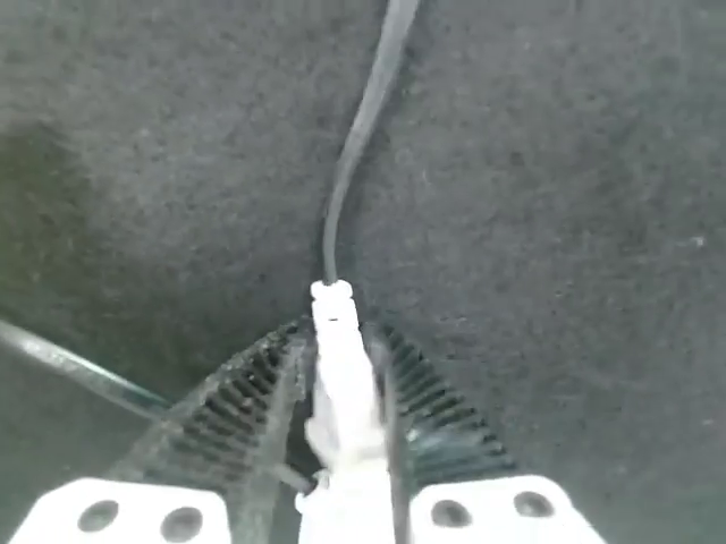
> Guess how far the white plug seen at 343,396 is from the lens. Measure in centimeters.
11.4 centimeters
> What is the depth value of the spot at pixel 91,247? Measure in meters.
0.113 meters
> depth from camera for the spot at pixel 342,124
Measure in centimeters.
10.3 centimeters
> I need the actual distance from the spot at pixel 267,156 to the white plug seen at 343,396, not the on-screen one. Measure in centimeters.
5.4 centimeters
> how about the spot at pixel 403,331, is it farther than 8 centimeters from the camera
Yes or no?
Yes
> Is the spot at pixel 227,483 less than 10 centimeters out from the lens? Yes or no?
Yes
